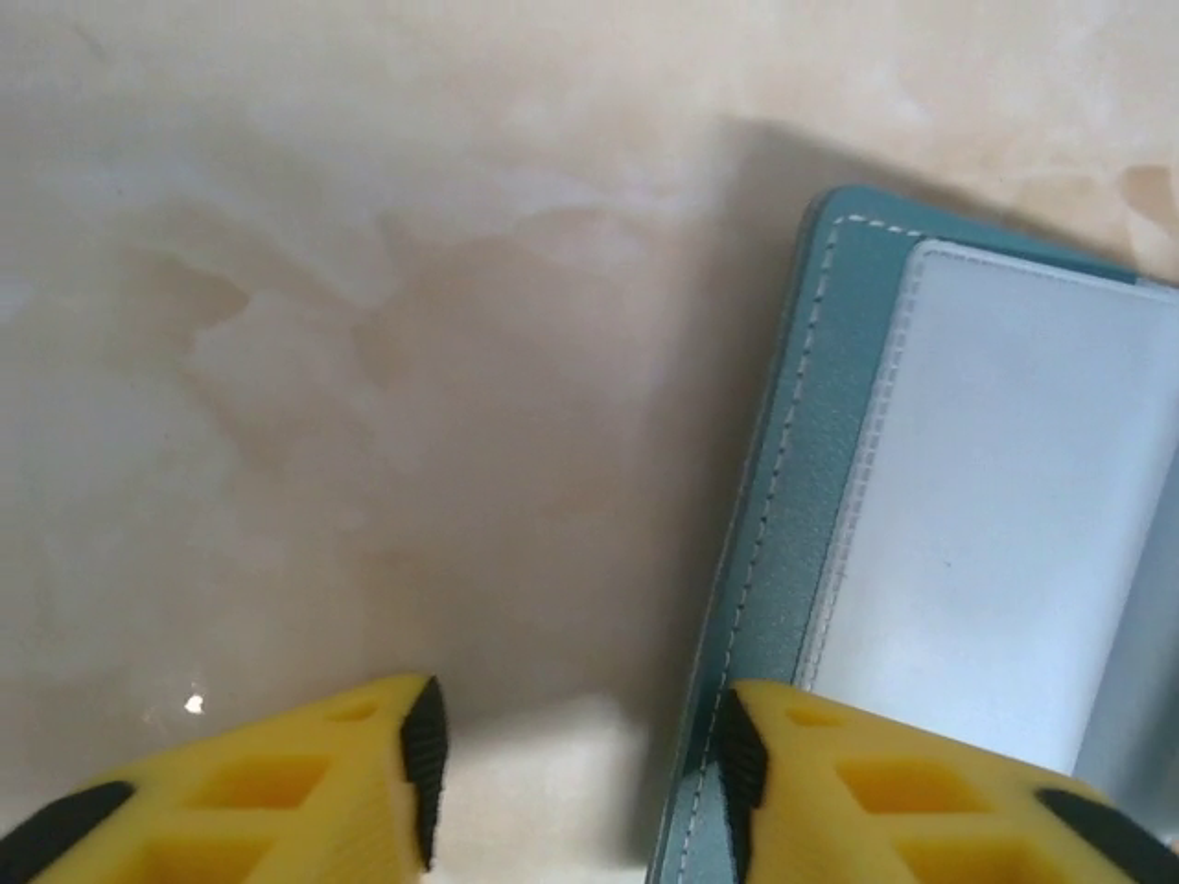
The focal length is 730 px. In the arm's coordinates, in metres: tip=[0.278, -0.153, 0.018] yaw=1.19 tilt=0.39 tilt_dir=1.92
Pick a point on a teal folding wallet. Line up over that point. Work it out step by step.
Teal folding wallet: pixel (861, 238)
Going straight down, the gripper lands at: (570, 688)
Error right in the image ≈ 0.030 m
Error up in the image ≈ 0.059 m
Image right, in the arm's axes = (cos(yaw), sin(yaw)) = (cos(1.19), sin(1.19)) = (0.372, 0.928)
Image up, in the arm's axes = (-sin(yaw), cos(yaw)) = (-0.928, 0.372)
Move = error right × image right + error up × image up = 0.030 × (0.372, 0.928) + 0.059 × (-0.928, 0.372) = (-0.044, 0.050) m
Target = tip + move = (0.278, -0.153) + (-0.044, 0.050) = (0.234, -0.103) m
Distance to move = √((-0.044)² + 0.050²) = 0.067 m
Lined up before the move (within 0.02 m)? 0.067 ≥ 0.02, so no
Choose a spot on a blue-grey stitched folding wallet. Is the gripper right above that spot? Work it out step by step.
Blue-grey stitched folding wallet: pixel (955, 529)
Going straight down, the gripper lands at: (570, 688)
Error right in the image ≈ 0.055 m
Error up in the image ≈ 0.021 m
Image right, in the arm's axes = (cos(yaw), sin(yaw)) = (cos(1.19), sin(1.19)) = (0.372, 0.928)
Image up, in the arm's axes = (-sin(yaw), cos(yaw)) = (-0.928, 0.372)
Move = error right × image right + error up × image up = 0.055 × (0.372, 0.928) + 0.021 × (-0.928, 0.372) = (0.001, 0.059) m
Target = tip + move = (0.278, -0.153) + (0.001, 0.059) = (0.279, -0.094) m
Distance to move = √(0.001² + 0.059²) = 0.059 m
Lined up (within 0.02 m)? 0.059 ≥ 0.02, so no
